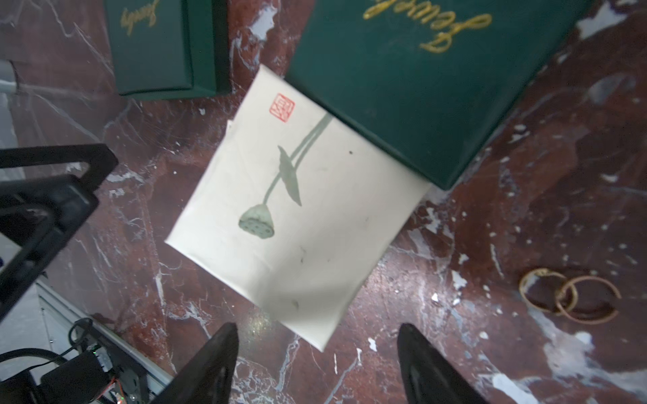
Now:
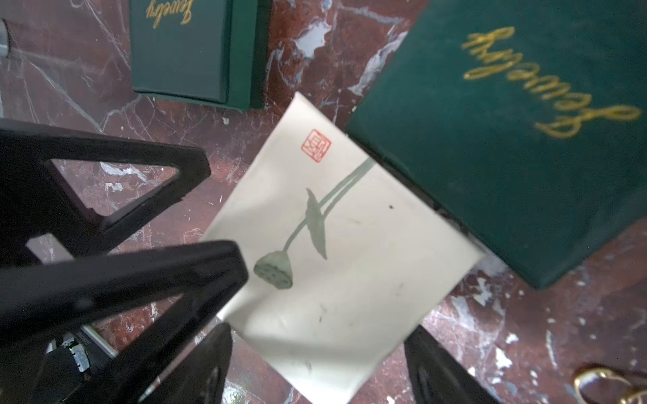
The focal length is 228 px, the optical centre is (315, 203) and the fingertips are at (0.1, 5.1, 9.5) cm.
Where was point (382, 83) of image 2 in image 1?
[306, 36]
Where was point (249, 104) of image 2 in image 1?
[216, 88]
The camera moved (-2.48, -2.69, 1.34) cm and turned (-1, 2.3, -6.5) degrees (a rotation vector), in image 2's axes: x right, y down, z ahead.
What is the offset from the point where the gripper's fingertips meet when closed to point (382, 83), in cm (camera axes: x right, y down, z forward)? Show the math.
Same point in image 1: (306, 36)
Lens distortion: small
Corrected for the turn = (306, 36) rotated by (1, -2.3, 6.5) degrees = (316, 29)
Shift in x = 316 - 382 = -66 px
Pixels from centre = 316 - 315 = 1 px
Depth = (focal length × move right - pixels from centre × move ahead) / shift = (228 × (-2.48) - 1 × 1.34) / (-66) = (-565.44 - 1.34) / (-66) = -566.78 / (-66) = 8.6 cm
Right of the camera ≈ 2.5 cm
Down from the camera ≈ -4.2 cm
Offset = (right, down, depth) - fingertips = (2.5, -4.2, 8.6) - (0.1, 5.1, 9.5) = (2.4, -9.3, -0.9) cm
If I closed now, would that point be between the fingertips? no
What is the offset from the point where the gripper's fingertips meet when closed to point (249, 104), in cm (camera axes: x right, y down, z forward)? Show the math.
Same point in image 1: (216, 88)
Lens distortion: small
Corrected for the turn = (216, 88) rotated by (1, -2.3, 6.5) degrees = (218, 70)
Shift in y = 70 - 104 = -34 px
Pixels from centre = 70 - 203 = -133 px
Depth = (focal length × move down - pixels from centre × move ahead) / shift = (228 × (-2.69) - (-133) × 1.34) / (-34) = (-613.32 - (-178.22)) / (-34) = -435.1 / (-34) = 12.8 cm
Right of the camera ≈ -3.7 cm
Down from the camera ≈ -5.2 cm
Offset = (right, down, depth) - fingertips = (-3.7, -5.2, 12.8) - (0.1, 5.1, 9.5) = (-3.8, -10.3, 3.3) cm
If I closed now, would that point be between the fingertips? no
